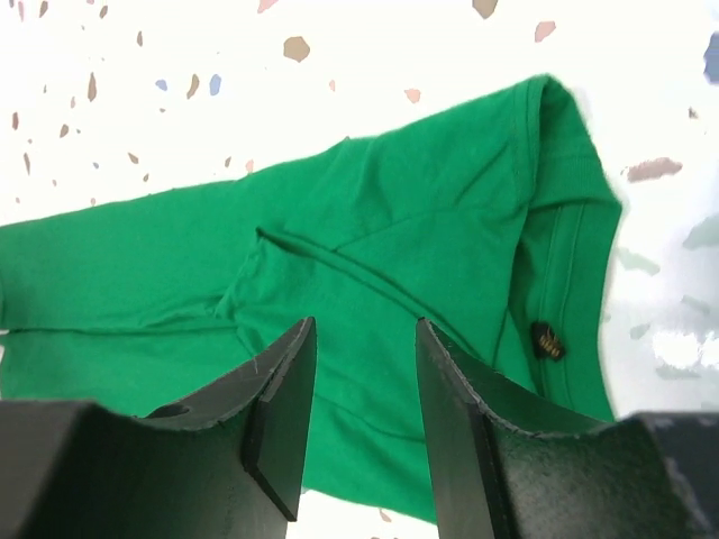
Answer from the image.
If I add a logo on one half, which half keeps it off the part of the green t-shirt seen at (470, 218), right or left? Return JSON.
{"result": "left"}
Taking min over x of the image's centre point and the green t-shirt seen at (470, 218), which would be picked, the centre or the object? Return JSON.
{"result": "the centre"}
